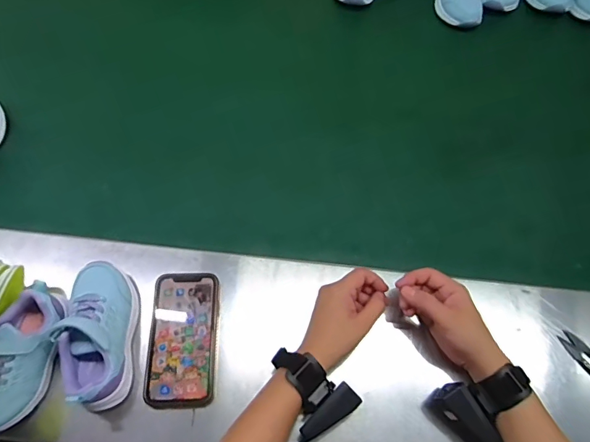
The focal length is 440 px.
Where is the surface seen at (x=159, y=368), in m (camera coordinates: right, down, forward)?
(-0.155, 0.169, 0.508)

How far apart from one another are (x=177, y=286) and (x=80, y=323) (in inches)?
4.58

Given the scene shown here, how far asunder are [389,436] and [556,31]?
0.794m

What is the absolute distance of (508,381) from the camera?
46.7 cm

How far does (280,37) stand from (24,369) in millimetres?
620

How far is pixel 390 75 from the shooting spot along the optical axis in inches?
28.46

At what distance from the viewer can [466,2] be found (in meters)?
0.771

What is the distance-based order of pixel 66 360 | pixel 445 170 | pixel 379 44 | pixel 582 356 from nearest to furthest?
pixel 66 360 → pixel 582 356 → pixel 445 170 → pixel 379 44

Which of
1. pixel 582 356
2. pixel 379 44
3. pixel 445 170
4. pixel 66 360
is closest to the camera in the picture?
pixel 66 360

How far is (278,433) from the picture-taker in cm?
44.7

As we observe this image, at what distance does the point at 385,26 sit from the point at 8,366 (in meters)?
0.749

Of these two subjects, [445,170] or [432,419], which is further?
[445,170]

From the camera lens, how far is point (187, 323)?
52.9 cm

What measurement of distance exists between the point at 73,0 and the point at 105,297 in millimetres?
551

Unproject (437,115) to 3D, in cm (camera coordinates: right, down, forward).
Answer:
(22.0, -16.2, 68.1)

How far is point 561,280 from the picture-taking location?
0.598m

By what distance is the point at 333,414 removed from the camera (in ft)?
1.574

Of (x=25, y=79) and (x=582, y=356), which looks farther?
(x=25, y=79)

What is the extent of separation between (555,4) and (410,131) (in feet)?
1.290

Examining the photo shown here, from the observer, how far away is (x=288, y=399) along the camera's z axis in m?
0.450

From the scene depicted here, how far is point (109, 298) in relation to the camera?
510 millimetres

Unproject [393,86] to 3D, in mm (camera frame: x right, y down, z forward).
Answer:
(160, -219, 718)

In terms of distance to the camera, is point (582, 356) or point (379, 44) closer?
point (582, 356)
